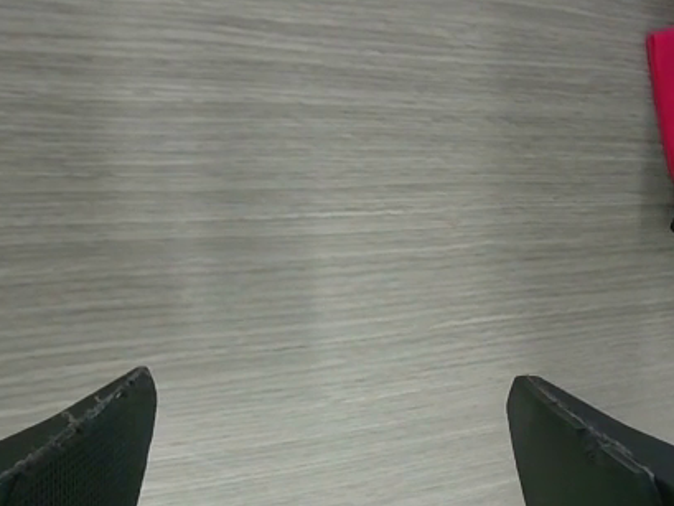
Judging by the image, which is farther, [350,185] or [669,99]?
[669,99]

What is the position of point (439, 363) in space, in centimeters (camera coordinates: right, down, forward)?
(4.7, 5.1, 29.6)

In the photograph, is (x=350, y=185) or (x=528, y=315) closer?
(x=350, y=185)

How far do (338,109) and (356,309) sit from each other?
8.4cm

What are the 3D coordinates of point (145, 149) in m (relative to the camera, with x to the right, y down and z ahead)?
(-0.071, -0.038, 0.247)

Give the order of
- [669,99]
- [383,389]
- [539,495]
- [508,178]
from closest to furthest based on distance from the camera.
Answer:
[539,495] < [383,389] < [508,178] < [669,99]

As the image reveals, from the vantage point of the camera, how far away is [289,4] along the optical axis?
26.6cm

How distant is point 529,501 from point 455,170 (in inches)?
7.44

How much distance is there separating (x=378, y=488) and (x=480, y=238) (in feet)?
0.409

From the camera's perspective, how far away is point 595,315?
0.330m

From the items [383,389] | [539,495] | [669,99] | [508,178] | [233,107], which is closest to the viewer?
[539,495]

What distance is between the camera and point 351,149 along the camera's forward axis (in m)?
0.278

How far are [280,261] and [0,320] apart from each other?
106mm

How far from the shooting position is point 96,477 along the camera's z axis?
0.111 metres

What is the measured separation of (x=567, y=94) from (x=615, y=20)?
0.048m

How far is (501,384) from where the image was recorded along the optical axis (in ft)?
1.015

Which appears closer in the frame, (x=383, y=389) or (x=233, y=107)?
(x=233, y=107)

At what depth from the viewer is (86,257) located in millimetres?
240

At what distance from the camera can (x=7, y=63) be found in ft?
0.755

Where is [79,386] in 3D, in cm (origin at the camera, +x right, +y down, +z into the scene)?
(-9.6, 5.0, 24.0)

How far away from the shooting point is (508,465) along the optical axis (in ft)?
1.024

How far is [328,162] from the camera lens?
27.4 centimetres

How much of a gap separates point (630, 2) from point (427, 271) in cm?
17.5
